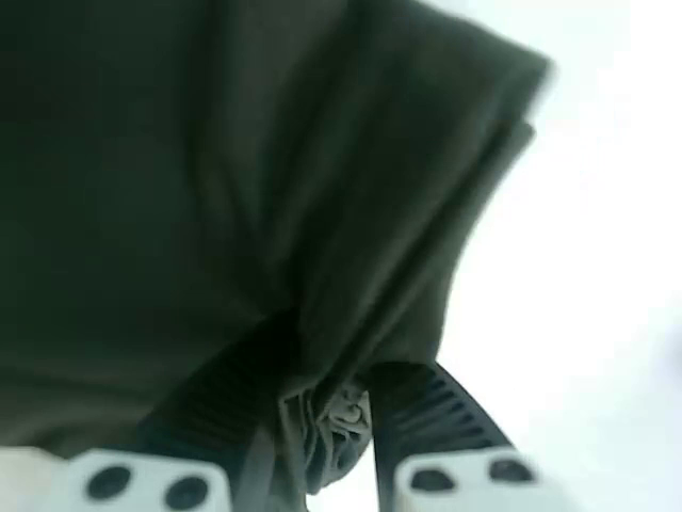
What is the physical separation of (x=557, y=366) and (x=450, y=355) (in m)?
0.035

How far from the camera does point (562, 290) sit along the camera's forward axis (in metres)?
0.141

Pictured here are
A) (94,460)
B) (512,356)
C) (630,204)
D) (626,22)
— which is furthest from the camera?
(512,356)

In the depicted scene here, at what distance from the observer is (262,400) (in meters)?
0.097

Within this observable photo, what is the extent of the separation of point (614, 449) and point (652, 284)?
68mm

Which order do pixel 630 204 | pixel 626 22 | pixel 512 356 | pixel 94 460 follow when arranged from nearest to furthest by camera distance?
1. pixel 94 460
2. pixel 626 22
3. pixel 630 204
4. pixel 512 356

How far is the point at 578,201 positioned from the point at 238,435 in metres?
0.102

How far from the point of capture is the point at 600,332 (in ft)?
0.485

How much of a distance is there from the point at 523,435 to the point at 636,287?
0.066 meters

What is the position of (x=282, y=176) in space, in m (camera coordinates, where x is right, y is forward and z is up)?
(-0.017, 0.118, 0.020)

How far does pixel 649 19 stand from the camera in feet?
0.346

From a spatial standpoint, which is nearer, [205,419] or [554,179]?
[205,419]

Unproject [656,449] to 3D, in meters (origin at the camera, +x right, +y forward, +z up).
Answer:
(0.108, 0.169, -0.068)

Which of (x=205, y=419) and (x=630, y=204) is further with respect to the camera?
(x=630, y=204)

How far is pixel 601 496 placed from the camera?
0.597 feet

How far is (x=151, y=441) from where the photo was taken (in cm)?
8.3

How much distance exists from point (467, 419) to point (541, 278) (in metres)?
0.064

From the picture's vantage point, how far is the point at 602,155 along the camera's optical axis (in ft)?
0.398

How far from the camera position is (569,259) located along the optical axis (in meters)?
0.136

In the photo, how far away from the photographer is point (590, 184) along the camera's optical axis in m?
0.125

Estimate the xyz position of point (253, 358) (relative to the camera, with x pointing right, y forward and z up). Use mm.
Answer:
(-23, 110, -23)

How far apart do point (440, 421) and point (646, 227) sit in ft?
0.277

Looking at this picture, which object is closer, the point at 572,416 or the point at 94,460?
the point at 94,460
